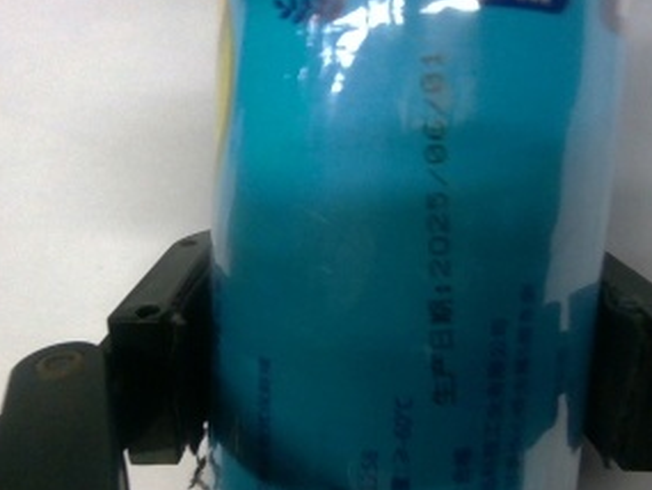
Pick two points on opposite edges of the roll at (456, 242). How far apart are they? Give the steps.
Real size ~ 5.3 cm
Edge pixels: (213, 242), (602, 242)
Size in pixels = 602 - 213 = 389 px
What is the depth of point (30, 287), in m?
0.143
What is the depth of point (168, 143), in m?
0.126
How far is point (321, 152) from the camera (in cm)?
5.7
